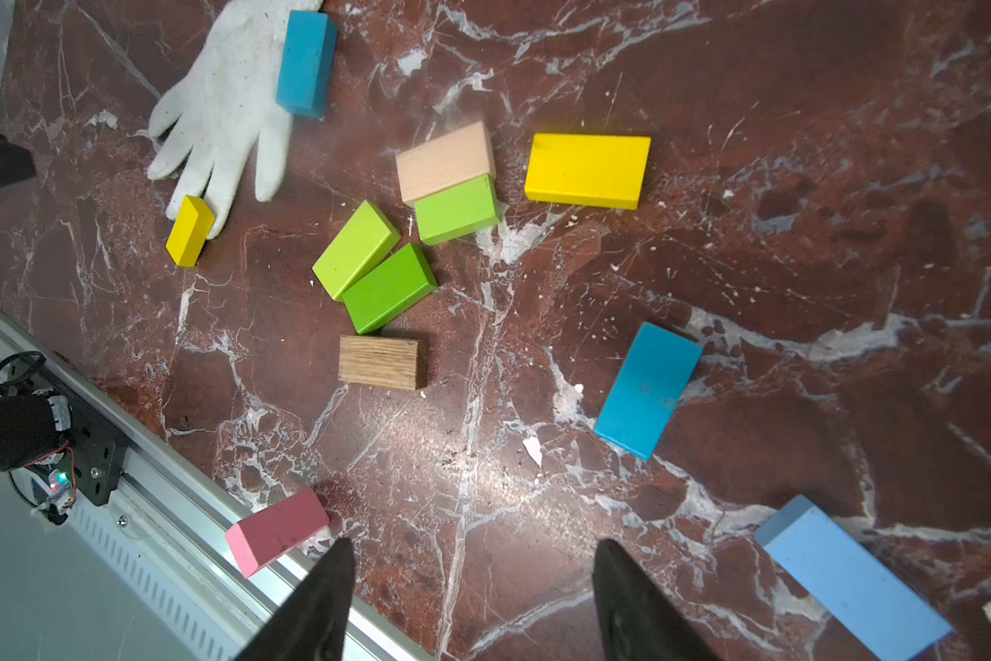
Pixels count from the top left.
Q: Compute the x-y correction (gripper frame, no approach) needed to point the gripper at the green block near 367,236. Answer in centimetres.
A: left by 7.1 cm, up by 3.2 cm
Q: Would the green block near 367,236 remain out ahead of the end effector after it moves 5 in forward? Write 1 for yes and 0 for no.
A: 1
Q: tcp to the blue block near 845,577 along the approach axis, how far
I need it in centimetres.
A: 4.1 cm
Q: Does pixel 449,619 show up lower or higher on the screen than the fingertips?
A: lower
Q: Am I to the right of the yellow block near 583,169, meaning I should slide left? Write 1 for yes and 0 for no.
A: 0
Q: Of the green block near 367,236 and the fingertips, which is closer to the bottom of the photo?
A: the fingertips
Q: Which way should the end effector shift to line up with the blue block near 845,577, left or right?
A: right
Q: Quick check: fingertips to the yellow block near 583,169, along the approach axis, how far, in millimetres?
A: 155 mm
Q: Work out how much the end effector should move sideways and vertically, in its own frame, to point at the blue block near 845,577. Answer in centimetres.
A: right by 16.0 cm, down by 7.2 cm
